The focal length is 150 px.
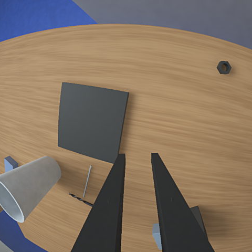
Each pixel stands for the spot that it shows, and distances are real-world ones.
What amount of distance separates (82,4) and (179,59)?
60.4 cm

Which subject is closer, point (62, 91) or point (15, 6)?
point (62, 91)

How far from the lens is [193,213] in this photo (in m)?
0.194

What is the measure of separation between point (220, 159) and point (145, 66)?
6.46 inches

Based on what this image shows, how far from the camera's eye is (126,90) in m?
0.196

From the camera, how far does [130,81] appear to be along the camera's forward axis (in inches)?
7.58

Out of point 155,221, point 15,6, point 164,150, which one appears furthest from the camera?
point 15,6

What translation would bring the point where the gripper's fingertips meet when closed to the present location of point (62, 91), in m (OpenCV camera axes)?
(-0.105, -0.077, 0.083)

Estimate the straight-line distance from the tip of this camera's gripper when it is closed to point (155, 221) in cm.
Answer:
18.2

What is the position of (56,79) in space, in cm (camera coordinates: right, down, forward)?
(-10.9, -7.2, 21.7)

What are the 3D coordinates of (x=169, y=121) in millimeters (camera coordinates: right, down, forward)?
(56, -6, 191)

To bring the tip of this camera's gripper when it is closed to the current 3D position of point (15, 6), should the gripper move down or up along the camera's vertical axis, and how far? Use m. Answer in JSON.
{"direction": "up", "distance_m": 1.258}

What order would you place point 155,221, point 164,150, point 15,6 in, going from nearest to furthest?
point 164,150 < point 155,221 < point 15,6

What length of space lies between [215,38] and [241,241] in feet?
1.319

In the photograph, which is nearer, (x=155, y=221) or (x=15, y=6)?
(x=155, y=221)

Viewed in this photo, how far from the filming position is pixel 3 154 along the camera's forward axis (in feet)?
0.980

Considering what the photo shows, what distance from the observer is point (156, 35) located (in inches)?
6.76

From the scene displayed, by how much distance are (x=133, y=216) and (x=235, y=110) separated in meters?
0.236

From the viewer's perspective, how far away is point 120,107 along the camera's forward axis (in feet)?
0.640

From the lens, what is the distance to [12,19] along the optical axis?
1.018 meters

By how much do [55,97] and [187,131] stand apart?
202mm

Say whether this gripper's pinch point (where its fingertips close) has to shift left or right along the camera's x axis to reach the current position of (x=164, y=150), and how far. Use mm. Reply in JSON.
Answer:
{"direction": "right", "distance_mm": 41}

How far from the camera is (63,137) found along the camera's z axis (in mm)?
226

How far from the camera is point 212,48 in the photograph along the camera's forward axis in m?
0.157

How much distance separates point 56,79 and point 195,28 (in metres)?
0.687

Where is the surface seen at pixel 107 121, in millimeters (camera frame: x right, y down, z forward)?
(-25, -6, 203)
